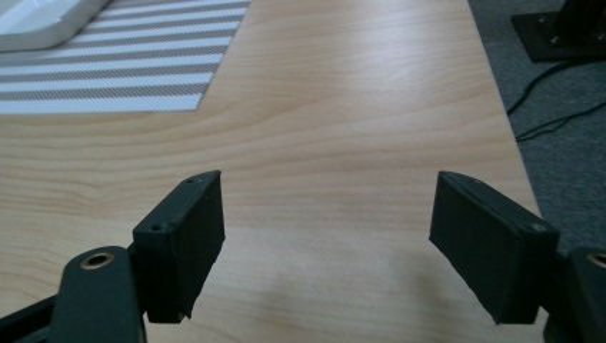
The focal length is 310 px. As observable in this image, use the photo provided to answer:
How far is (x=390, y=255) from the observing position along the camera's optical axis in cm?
12.2

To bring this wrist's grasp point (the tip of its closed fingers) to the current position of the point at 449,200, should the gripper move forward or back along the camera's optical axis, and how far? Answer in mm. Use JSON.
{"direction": "back", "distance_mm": 26}

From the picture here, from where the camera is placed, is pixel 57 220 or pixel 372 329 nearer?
pixel 372 329

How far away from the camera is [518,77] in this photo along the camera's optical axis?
115.9 centimetres

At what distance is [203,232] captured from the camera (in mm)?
82

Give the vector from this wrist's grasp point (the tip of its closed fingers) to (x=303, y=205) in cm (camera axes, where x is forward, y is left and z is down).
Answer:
(3.0, 0.8, 0.9)

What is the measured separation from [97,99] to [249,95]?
0.12 m

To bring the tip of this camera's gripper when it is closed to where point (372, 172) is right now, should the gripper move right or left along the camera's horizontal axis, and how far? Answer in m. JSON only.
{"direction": "right", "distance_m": 0.024}

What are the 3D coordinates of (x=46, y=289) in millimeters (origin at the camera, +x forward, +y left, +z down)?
(138, 115, 53)

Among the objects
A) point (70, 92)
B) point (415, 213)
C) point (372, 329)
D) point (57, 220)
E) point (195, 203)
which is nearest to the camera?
point (195, 203)

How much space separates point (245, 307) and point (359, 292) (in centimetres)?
4.4

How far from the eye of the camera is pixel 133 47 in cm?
25.8

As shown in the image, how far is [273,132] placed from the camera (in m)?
0.17

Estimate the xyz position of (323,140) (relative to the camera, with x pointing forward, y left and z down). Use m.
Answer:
(0.163, -0.011, -0.016)

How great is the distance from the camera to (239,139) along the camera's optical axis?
174 mm

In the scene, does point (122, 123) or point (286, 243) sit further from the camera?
point (122, 123)

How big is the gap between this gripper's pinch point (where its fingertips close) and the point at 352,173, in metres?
0.04

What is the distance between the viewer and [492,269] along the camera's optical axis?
7.1cm

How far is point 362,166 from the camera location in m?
0.15

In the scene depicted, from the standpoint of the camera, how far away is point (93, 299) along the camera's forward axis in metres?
0.05

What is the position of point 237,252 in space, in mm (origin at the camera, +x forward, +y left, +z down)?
(134, 28, 35)

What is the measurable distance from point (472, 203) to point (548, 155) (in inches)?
44.27

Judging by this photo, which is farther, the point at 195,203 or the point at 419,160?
the point at 419,160

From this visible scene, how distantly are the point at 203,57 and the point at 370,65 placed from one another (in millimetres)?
123

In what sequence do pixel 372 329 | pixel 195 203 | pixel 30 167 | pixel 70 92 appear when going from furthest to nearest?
1. pixel 70 92
2. pixel 30 167
3. pixel 372 329
4. pixel 195 203

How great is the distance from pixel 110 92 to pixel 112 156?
0.07m

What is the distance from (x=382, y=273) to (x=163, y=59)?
22.1cm
